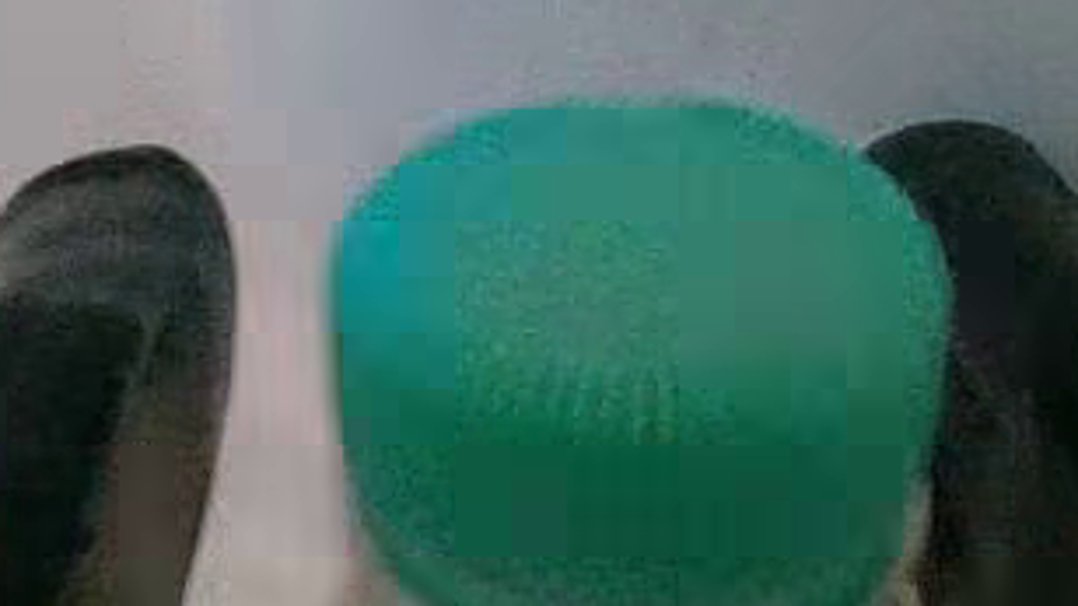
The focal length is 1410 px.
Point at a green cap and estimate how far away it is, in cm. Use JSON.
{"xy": [638, 380], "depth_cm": 6.7}
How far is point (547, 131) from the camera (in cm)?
7.9
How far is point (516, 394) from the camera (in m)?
0.068
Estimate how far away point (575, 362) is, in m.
0.068
